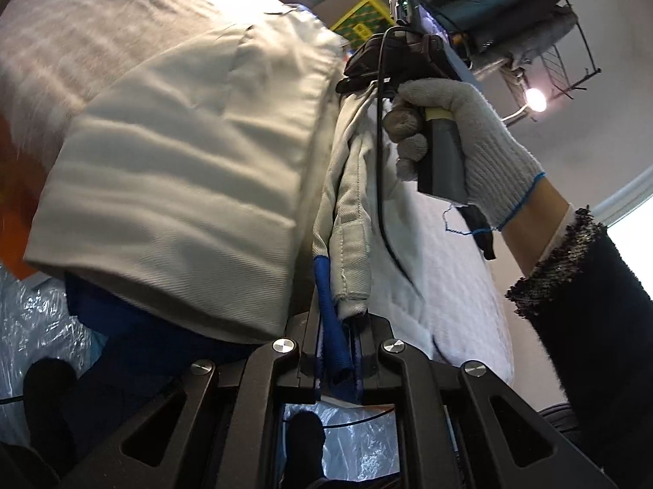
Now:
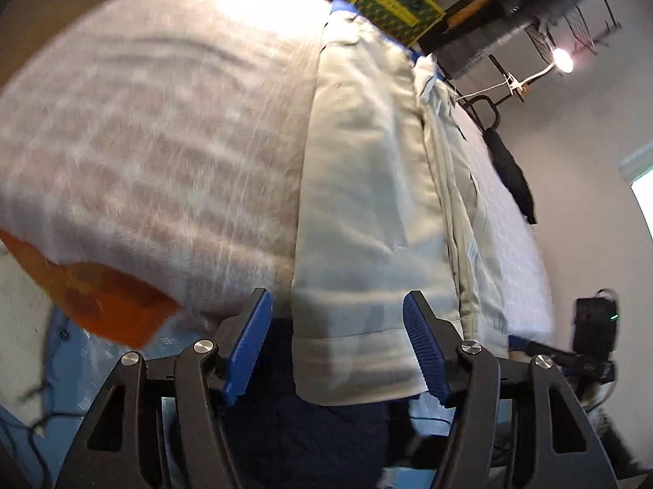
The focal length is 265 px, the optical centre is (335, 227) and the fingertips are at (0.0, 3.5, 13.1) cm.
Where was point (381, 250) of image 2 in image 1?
[178, 99]
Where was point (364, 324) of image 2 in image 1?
[124, 153]
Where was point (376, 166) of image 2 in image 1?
[225, 55]
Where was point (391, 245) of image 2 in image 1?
[193, 101]
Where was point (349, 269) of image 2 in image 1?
[126, 102]
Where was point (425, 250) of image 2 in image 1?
[250, 133]
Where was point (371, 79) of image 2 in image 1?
[280, 35]
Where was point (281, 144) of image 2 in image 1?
[153, 49]
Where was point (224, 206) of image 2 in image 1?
[77, 66]
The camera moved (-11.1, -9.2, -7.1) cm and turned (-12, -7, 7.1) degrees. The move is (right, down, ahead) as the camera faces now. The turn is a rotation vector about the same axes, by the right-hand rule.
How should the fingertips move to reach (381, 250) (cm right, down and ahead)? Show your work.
Same point in image 1: (178, 99)
Lens distortion: too large to triangulate
Estimated depth ≈ 18.2 cm
Right of the camera = (x - centre x) * depth / focal length = (381 - 335) * 18.2 / 265 = 3.2 cm
Down from the camera = (y - centre y) * depth / focal length = (250 - 227) * 18.2 / 265 = 1.6 cm
From the fingertips = (right, down, depth) - fingertips = (3.2, 1.6, 18.2) - (0.0, 3.5, 13.1) = (3.2, -1.9, 5.1) cm
Would closing now pinch that exact spot? no
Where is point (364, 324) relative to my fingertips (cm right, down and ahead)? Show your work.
Same point in image 1: (124, 153)
Lens distortion: too large to triangulate
Estimated depth ≈ 15.7 cm
Right of the camera ≈ 1.8 cm
Down from the camera ≈ 6.0 cm
From the fingertips = (right, down, depth) - fingertips = (1.8, 6.0, 15.7) - (0.0, 3.5, 13.1) = (1.8, 2.5, 2.6) cm
Would closing now pinch that exact spot? no
